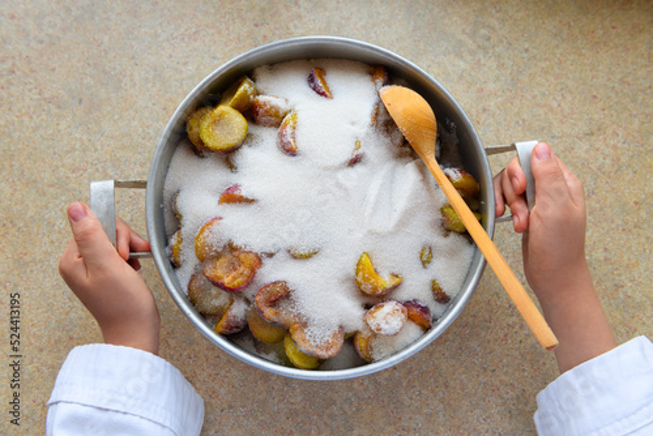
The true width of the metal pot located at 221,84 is 29.4 centimetres.
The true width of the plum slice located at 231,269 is 3.6 centimetres.
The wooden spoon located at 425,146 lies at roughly 65.4 centimetres from the camera.
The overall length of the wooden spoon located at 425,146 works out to 25.4 centimetres.
